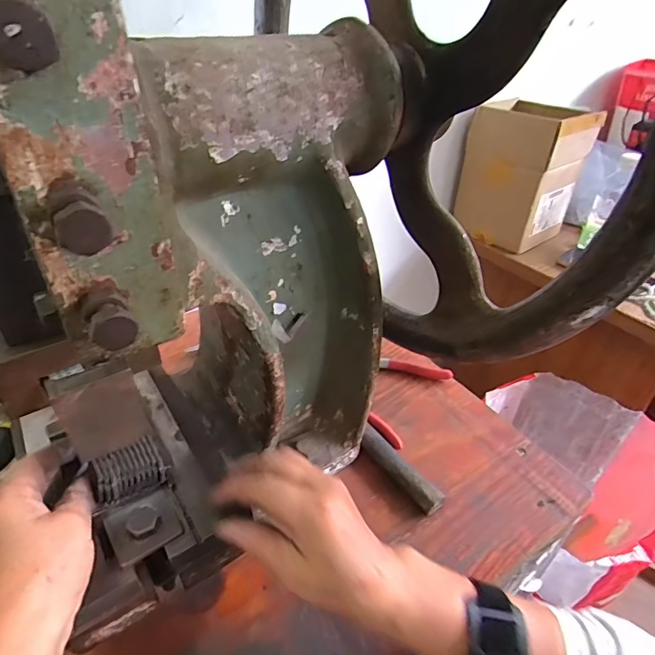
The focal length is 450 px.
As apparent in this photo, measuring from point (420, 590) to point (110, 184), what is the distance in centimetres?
27.3

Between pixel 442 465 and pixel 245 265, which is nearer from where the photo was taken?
pixel 245 265

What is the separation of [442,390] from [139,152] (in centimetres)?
44.1

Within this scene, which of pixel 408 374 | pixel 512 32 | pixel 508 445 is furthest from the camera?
pixel 408 374

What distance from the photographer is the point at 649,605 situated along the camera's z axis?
0.86m

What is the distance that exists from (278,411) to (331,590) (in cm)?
12.8

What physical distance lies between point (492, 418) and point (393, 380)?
11.9 cm

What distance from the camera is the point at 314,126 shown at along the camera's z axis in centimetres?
26.4

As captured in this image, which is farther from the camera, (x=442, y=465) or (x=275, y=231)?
(x=442, y=465)

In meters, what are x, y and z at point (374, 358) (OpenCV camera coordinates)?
(0.042, 0.028, 0.398)

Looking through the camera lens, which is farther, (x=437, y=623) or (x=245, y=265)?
(x=245, y=265)

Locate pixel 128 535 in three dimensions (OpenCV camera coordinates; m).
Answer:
(-0.126, 0.132, 0.284)

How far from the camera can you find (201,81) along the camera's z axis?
223mm

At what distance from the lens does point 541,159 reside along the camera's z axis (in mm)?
714

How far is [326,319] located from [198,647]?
26.8 cm

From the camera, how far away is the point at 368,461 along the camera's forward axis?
45.0 cm

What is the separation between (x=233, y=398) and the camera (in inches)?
15.04

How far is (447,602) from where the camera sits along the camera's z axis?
270 millimetres

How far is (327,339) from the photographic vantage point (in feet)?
1.37

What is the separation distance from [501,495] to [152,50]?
0.44m

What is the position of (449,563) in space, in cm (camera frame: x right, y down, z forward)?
(10.2, 19.7, 37.4)

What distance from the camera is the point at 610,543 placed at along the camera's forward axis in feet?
2.38

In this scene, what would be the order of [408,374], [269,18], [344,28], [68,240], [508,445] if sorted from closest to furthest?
[68,240]
[344,28]
[269,18]
[508,445]
[408,374]
